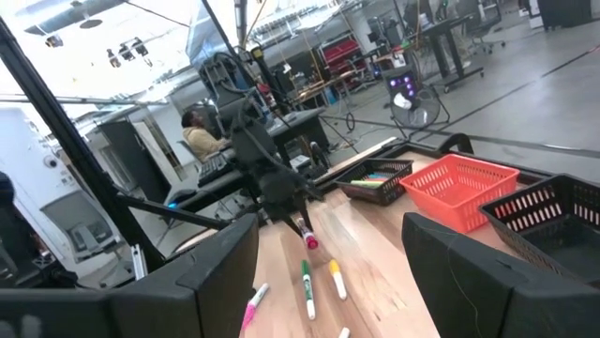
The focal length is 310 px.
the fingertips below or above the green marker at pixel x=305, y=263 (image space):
above
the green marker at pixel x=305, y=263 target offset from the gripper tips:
left 0.2 inches, then down 11.2 inches, then forward 13.7 inches
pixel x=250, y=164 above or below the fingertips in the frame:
above
